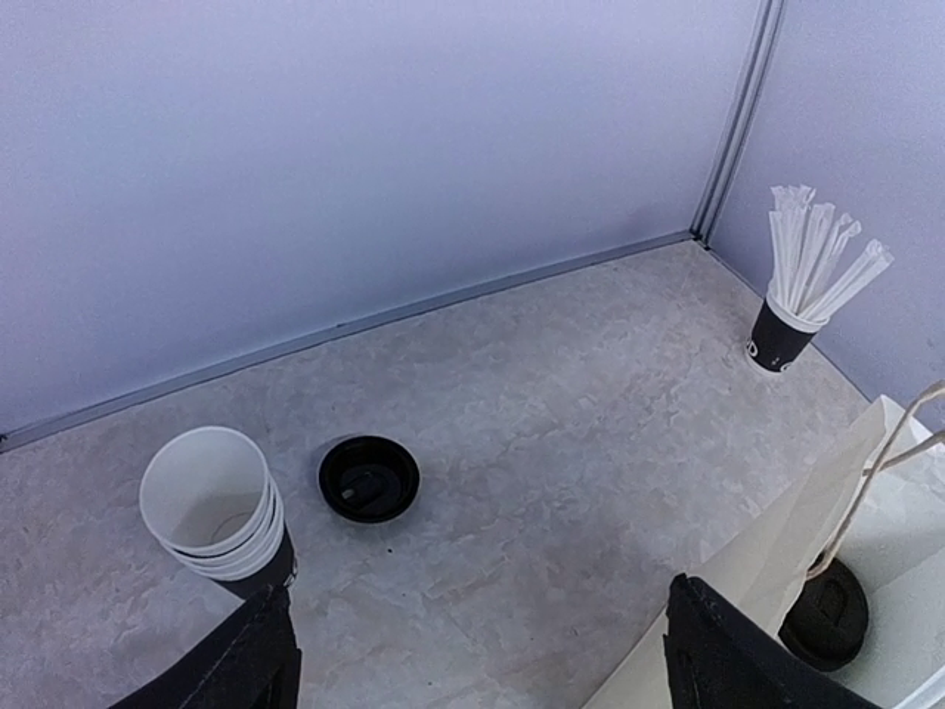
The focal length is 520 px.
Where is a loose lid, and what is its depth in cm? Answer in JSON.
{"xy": [369, 477], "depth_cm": 47.0}
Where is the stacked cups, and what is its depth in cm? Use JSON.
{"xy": [208, 495], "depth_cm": 33.1}
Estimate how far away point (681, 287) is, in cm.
72.5
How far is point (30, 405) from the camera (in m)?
0.460
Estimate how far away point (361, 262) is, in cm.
58.7
